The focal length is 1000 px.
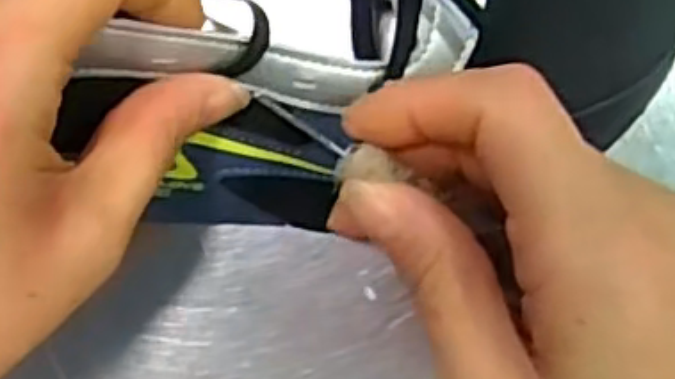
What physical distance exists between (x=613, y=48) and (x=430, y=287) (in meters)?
0.091

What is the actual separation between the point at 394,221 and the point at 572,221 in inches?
1.74

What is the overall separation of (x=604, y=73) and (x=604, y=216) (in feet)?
0.278

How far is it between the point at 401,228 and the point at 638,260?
0.174ft

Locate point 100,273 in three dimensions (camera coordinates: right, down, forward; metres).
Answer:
(-0.053, 0.019, 0.222)

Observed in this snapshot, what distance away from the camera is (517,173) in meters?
0.214

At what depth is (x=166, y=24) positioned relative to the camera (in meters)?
0.238

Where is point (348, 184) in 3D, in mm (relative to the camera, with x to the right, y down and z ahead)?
(2, -1, 245)

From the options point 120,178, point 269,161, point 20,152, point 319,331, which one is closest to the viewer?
point 20,152

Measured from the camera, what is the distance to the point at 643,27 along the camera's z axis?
0.919ft

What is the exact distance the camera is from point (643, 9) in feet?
0.916

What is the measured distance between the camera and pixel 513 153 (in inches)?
8.46

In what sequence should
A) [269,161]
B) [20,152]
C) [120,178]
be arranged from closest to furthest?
[20,152] → [120,178] → [269,161]

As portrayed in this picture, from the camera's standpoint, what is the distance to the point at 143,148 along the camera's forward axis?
0.767ft

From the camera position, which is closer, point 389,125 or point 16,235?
point 16,235

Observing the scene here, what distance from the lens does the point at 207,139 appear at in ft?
0.890

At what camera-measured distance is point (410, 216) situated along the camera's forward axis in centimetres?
23.7

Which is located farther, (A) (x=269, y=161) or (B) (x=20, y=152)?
(A) (x=269, y=161)

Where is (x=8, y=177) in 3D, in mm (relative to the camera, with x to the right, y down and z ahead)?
(-67, -3, 197)

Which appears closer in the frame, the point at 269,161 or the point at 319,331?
the point at 269,161

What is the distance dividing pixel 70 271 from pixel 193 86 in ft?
0.189

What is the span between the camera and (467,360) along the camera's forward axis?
22.5 centimetres

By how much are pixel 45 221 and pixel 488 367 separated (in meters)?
0.099
